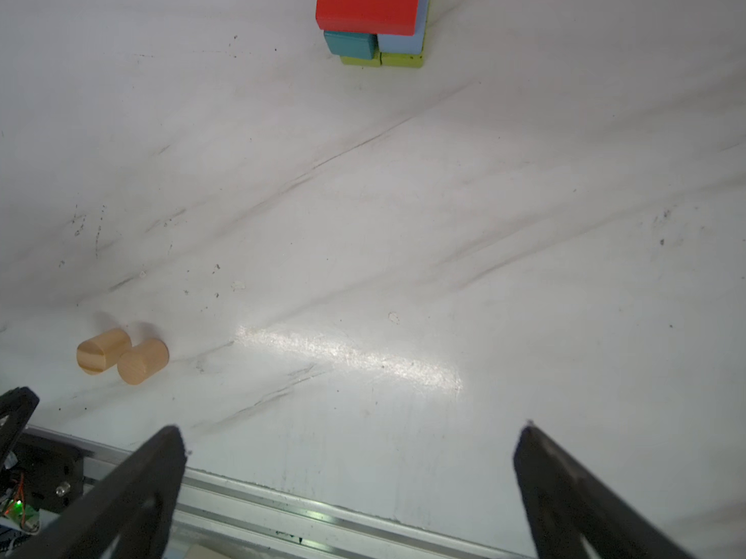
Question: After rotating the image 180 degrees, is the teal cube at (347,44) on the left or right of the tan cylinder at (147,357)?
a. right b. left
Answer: b

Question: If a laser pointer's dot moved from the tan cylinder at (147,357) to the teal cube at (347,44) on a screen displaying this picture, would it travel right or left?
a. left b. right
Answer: b

